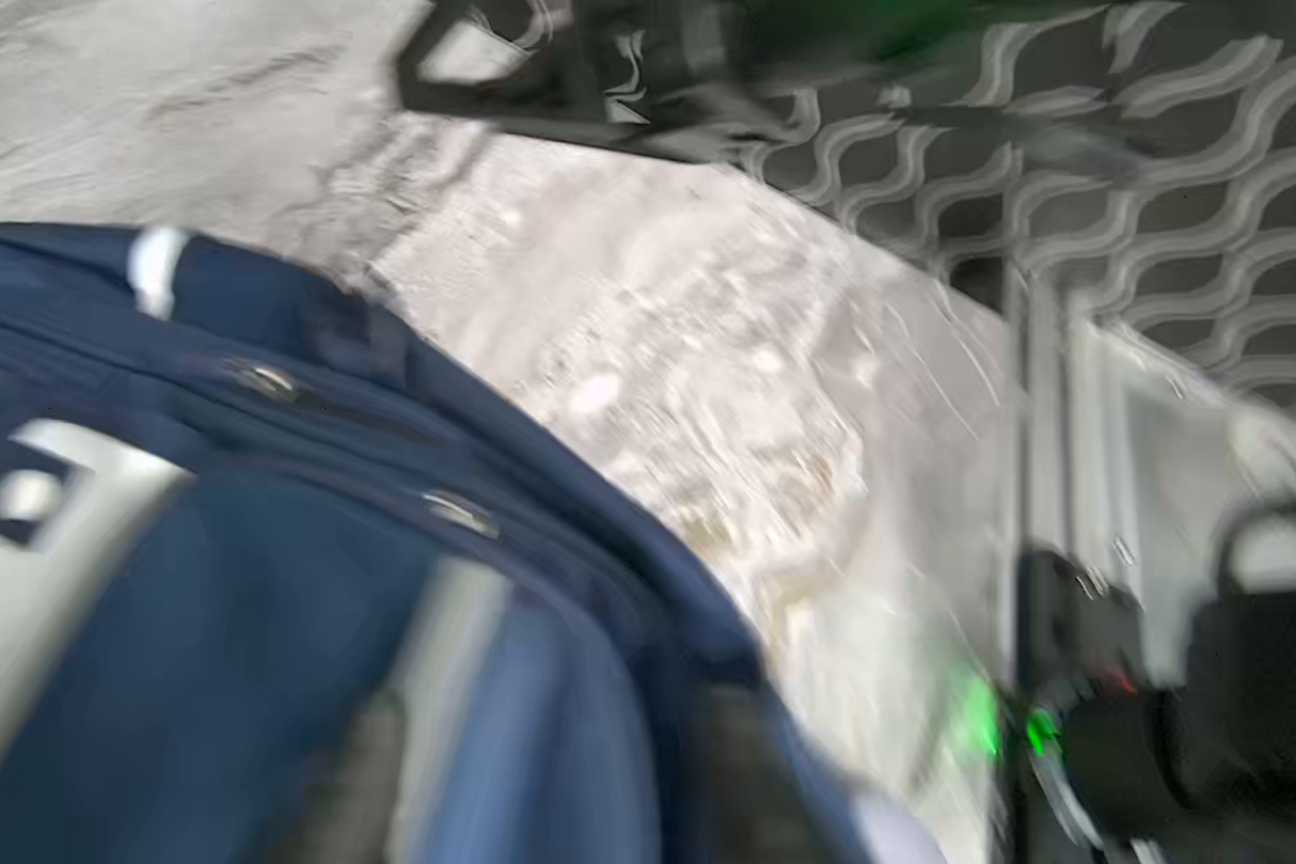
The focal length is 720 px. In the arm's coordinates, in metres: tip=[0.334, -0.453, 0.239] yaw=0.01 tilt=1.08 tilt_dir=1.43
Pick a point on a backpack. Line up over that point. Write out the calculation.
Backpack: at (115, 649)
Spot straight below the gripper: (410, 823)
Error right in the picture ≈ -0.092 m
Error up in the picture ≈ 0.034 m
Picture right, in the arm's axes = (cos(yaw), sin(yaw)) = (cos(0.01), sin(0.01)) = (1.000, 0.010)
Picture up, in the arm's axes = (-sin(yaw), cos(yaw)) = (-0.010, 1.000)
Move = error right × picture right + error up × picture up = -0.092 × (1.000, 0.010) + 0.034 × (-0.010, 1.000) = (-0.092, 0.033) m
Target = tip + move = (0.334, -0.453) + (-0.092, 0.033) = (0.242, -0.420) m
Length of the move = √((-0.092)² + 0.033²) = 0.098 m
Already lined up (within 0.02 m)? 0.098 ≥ 0.02, so no
